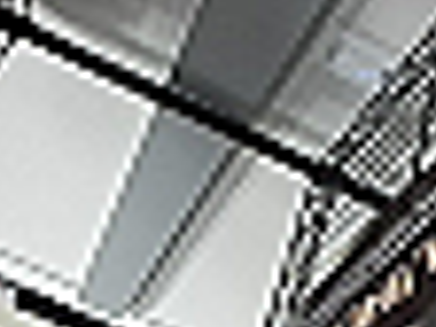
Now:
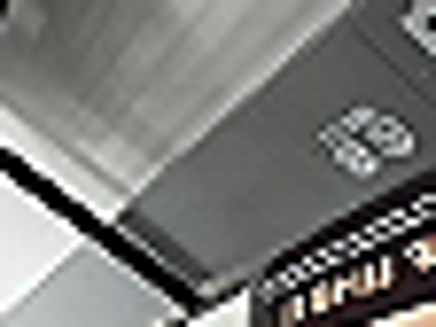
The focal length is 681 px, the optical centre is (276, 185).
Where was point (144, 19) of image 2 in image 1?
out of view
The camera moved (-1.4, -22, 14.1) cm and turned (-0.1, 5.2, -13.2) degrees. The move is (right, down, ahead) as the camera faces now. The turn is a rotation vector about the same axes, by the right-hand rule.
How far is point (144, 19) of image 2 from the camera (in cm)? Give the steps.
Same point in image 1: out of view, so can't triangulate
Estimated depth ≈ 58.4 cm
